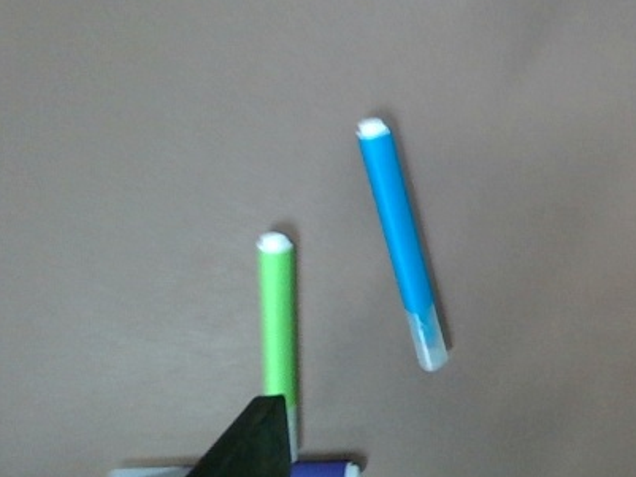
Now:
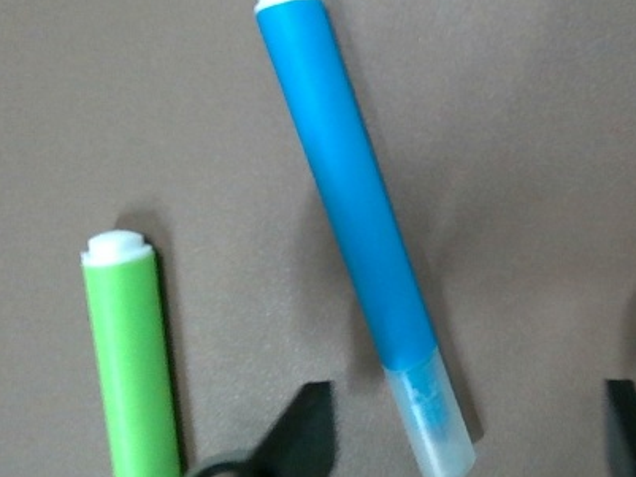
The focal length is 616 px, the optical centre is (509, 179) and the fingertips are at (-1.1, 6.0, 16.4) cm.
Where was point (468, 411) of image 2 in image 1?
[446, 335]
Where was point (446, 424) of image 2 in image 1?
[434, 340]
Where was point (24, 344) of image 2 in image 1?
[219, 284]
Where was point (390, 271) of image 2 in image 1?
[414, 266]
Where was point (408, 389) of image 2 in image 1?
[417, 320]
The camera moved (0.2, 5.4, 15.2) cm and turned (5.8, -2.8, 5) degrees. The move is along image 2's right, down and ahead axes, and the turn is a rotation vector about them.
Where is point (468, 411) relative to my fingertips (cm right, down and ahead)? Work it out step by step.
Same point in image 1: (446, 335)
Lens distortion: small
With the camera's turn undone = (446, 335) rotated by (-5.8, 2.8, -5) degrees = (492, 406)
Disparity in x = 492 - 468 = 24 px
Pixels from centre = 492 - 509 = -17 px
Depth = (focal length * move right - pixels from centre * move ahead) / disparity = (616 * 0.2 - (-17) * 15.2) / 24 = (123.2 - (-258.4)) / 24 = 381.6 / 24 = 15.9 cm
Right of the camera = (x - centre x) * depth / focal length = (468 - 509) * 15.9 / 616 = -1.1 cm
Down from the camera = (y - centre y) * depth / focal length = (411 - 179) * 15.9 / 616 = 6.0 cm
Offset = (right, down, depth) - fingertips = (-1.1, 6.0, 15.9) - (-1.1, 6.0, 16.4) = (0.0, 0.0, -0.5) cm
Would the fingertips close on that exact spot? yes
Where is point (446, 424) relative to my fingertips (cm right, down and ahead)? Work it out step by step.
Same point in image 1: (434, 340)
Lens distortion: small
With the camera's turn undone = (434, 340) rotated by (-5.8, 2.8, -5) degrees = (480, 413)
Disparity in x = 480 - 446 = 34 px
Pixels from centre = 480 - 509 = -29 px
Depth = (focal length * move right - pixels from centre * move ahead) / disparity = (616 * 0.2 - (-29) * 15.2) / 34 = (123.2 - (-440.8)) / 34 = 564 / 34 = 16.6 cm
Right of the camera = (x - centre x) * depth / focal length = (446 - 509) * 16.6 / 616 = -1.7 cm
Down from the camera = (y - centre y) * depth / focal length = (424 - 179) * 16.6 / 616 = 6.6 cm
Offset = (right, down, depth) - fingertips = (-1.7, 6.6, 16.6) - (-1.1, 6.0, 16.4) = (-0.6, 0.6, 0.2) cm
Would the fingertips close on that exact spot? yes
